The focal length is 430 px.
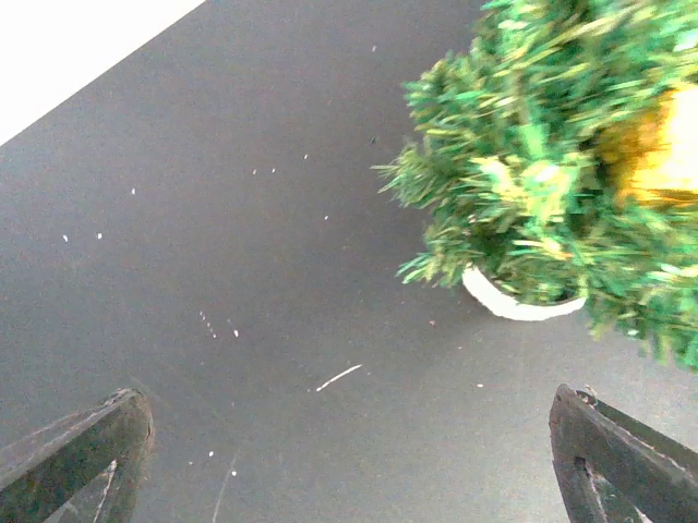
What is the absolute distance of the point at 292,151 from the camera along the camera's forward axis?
1.449 ft

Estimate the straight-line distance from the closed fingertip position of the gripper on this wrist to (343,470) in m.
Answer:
0.270

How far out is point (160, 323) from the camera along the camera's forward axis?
15.63 inches

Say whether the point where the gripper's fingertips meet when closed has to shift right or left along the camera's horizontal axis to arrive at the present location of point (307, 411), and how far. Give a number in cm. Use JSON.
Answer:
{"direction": "left", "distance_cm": 3.6}

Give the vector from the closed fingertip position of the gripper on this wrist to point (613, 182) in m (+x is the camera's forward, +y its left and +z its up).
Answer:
(0.046, -0.088, 0.061)

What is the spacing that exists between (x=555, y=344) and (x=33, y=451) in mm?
351

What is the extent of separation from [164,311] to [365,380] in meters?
0.200

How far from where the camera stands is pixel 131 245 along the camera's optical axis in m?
0.431

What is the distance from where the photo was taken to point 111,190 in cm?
45.8

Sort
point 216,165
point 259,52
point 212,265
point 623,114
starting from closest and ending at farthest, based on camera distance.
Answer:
1. point 623,114
2. point 212,265
3. point 216,165
4. point 259,52

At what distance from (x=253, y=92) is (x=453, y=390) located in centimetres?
37.5

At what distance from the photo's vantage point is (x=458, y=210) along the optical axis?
209 millimetres

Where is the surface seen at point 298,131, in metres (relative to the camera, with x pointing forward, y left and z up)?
(0.450, 0.054, 0.140)

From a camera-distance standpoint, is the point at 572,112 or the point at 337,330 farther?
the point at 337,330

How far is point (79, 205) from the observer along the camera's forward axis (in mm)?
457

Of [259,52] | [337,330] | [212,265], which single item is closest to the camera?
[337,330]

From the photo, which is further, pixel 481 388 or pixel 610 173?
pixel 481 388

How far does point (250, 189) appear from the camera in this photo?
0.434m

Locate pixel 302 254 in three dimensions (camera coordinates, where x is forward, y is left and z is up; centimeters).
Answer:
(40.1, 4.4, 1.0)

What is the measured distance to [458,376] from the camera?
34.5 centimetres

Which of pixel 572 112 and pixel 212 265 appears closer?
pixel 572 112

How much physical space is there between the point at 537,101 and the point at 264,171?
0.337 m

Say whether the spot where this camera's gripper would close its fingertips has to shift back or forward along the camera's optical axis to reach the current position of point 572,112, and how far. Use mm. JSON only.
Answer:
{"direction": "forward", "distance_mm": 43}

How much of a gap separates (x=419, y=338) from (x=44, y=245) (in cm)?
39.8

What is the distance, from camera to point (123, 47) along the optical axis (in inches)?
21.24

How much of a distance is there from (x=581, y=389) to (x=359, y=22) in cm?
44.3

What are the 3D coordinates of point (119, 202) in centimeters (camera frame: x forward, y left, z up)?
(45.1, 24.5, 6.7)
